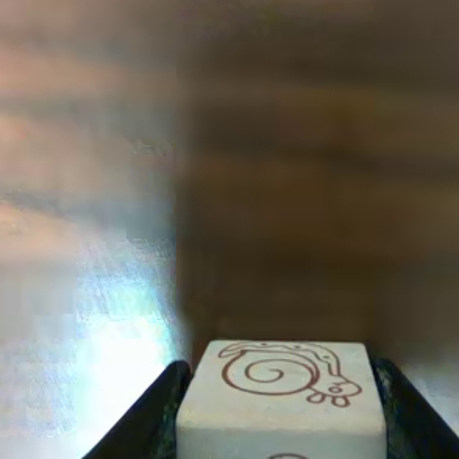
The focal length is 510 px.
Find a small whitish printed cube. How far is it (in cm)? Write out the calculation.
Pixel: (281, 439)
Endpoints: (178, 420), (383, 420)
Size in the image = 383 - 178 = 205 px
Actual size ≈ 2.9 cm
Depth = focal length · actual size / size in the image = 510 · 2.9 / 205 = 7.2 cm
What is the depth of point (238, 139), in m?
0.092
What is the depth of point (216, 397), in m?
0.077
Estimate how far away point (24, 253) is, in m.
0.100
